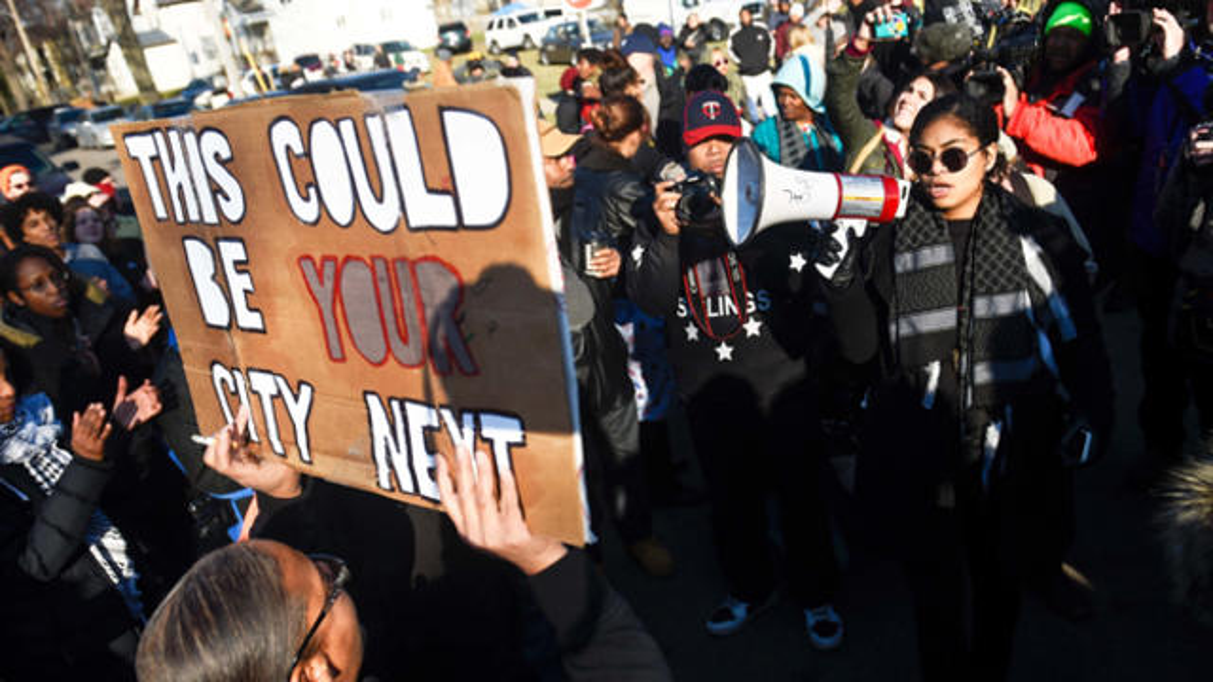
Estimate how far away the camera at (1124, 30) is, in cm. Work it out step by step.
Edges: (1103, 28), (1151, 28)
Actual span: about 22.7 cm
Span in pixels = 1151 - 1103 = 48 px
Focal length: about 740 px
Depth = focal length * actual span / span in pixels = 740 * 22.7 / 48 = 350.0 cm
